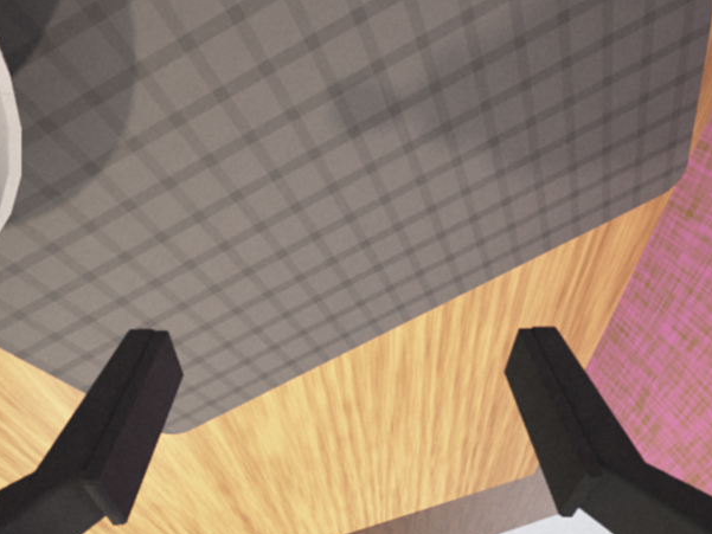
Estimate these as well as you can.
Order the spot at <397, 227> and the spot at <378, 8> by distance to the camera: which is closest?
spot at <378, 8>

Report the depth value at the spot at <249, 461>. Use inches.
14.5

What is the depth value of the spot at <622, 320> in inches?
19.4

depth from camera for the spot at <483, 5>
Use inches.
7.1

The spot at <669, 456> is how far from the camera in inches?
18.4

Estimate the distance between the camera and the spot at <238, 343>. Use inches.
10.7

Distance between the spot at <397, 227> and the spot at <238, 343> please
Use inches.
5.0

